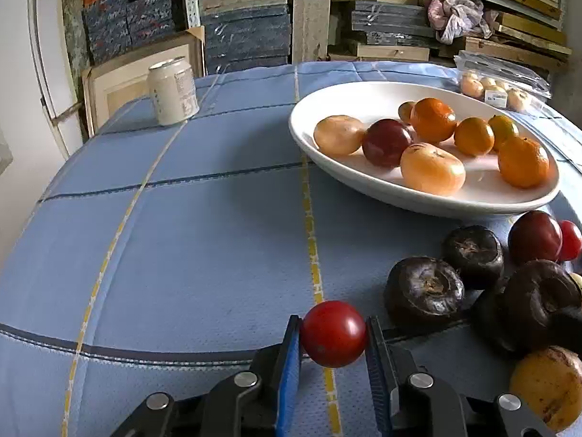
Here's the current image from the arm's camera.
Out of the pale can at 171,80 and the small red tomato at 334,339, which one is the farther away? The pale can.
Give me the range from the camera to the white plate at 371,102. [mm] 321 millimeters.
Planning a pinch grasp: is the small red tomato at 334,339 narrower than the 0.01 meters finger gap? No.
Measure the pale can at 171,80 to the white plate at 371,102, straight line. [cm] 25.9 centimeters.
